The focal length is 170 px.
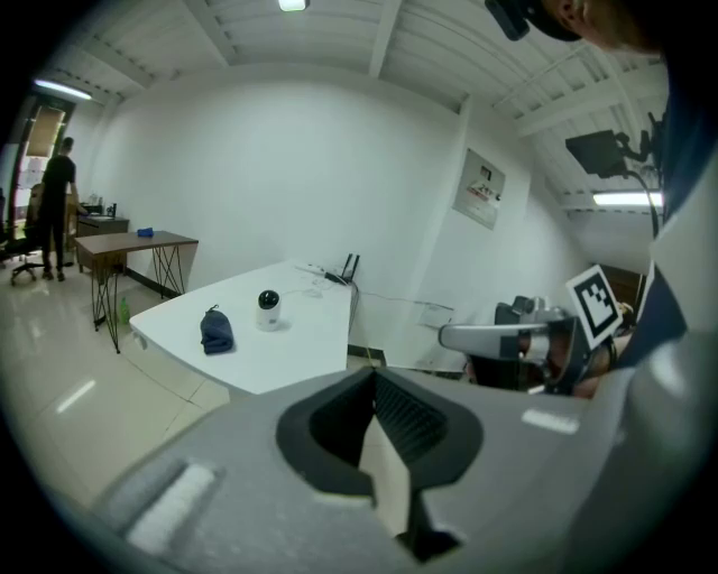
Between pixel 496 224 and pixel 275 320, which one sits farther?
pixel 496 224

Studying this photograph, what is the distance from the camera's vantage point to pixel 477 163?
1.059 meters

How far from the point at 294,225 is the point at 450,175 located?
1.332 meters

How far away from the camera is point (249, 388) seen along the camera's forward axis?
0.250 m

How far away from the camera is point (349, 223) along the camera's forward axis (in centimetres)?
129.7

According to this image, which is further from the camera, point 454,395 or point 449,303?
point 449,303

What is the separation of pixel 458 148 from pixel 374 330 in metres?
1.760

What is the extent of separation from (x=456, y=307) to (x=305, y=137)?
6.293 feet

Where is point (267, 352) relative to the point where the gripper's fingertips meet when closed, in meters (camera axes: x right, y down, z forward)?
(-0.244, 0.108, 0.247)

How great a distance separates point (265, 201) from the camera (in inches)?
46.10

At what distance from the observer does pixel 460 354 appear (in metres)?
1.527

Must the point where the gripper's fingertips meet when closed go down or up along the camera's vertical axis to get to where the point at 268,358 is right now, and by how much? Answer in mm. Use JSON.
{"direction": "down", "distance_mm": 115}

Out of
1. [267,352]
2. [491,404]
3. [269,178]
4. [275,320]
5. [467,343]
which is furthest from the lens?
[269,178]

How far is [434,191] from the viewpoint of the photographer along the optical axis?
1.288m

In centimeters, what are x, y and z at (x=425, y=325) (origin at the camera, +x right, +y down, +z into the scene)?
(51.0, 34.2, 137.4)

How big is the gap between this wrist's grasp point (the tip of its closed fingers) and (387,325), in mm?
1451

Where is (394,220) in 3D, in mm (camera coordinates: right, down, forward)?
(233, -537, 1322)

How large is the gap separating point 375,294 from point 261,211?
118.1 cm

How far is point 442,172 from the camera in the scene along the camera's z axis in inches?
49.12

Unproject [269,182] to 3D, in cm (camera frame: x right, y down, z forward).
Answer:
(-77.7, -84.0, 113.4)

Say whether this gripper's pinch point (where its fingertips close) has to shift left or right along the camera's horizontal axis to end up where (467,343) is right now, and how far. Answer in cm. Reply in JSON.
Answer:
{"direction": "right", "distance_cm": 8.2}

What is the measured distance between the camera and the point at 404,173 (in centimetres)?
122.7

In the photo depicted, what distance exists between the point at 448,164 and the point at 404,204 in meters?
0.566

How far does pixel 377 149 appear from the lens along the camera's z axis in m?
1.156

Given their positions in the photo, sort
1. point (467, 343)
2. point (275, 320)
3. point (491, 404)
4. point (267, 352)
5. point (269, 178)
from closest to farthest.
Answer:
1. point (491, 404)
2. point (467, 343)
3. point (267, 352)
4. point (275, 320)
5. point (269, 178)

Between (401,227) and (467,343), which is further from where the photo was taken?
(401,227)

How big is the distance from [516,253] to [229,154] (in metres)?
2.809
